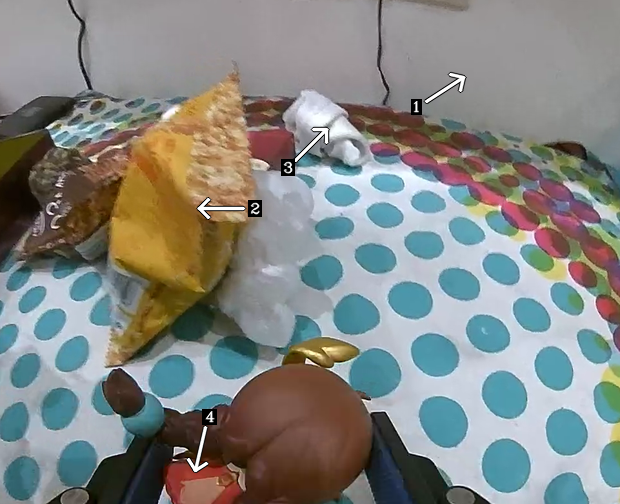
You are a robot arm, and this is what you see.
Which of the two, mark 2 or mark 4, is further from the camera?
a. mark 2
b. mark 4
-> a
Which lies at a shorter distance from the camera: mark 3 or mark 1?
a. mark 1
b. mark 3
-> b
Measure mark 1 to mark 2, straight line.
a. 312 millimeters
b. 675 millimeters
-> a
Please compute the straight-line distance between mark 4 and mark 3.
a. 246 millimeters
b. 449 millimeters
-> a
